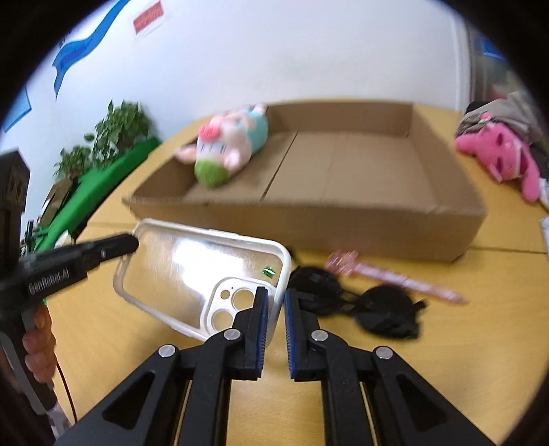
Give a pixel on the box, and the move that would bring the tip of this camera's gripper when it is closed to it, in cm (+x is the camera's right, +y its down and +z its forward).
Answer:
(342, 226), offset (5.7, -4.5, 4.7)

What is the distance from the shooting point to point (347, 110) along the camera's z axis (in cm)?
38.7

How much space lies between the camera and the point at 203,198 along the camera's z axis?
1.069ft

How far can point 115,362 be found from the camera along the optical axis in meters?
0.163

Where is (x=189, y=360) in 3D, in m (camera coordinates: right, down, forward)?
(-0.032, 0.047, 0.065)

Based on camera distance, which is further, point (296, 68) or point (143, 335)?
point (296, 68)

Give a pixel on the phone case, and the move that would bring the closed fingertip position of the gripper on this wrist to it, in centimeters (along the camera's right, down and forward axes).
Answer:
[192, 261], offset (-6.2, -1.9, 1.8)

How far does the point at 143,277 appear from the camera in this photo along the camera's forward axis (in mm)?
150

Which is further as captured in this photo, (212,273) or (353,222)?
(353,222)

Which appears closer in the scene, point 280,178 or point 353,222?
point 353,222

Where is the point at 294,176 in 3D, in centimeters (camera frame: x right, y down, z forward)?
(3.0, -9.2, 31.4)

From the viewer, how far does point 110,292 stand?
24.2cm

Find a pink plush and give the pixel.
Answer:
[497, 154]

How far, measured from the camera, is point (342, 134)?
401 millimetres

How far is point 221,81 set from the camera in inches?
30.90

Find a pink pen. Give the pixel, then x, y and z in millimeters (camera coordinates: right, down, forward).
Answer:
[394,278], at (113, 39, 176)

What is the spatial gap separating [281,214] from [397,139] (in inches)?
13.90

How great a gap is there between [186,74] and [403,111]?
0.999 meters

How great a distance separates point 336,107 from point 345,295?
0.405 metres

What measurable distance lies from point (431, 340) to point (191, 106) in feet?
4.088

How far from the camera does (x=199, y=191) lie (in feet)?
1.137
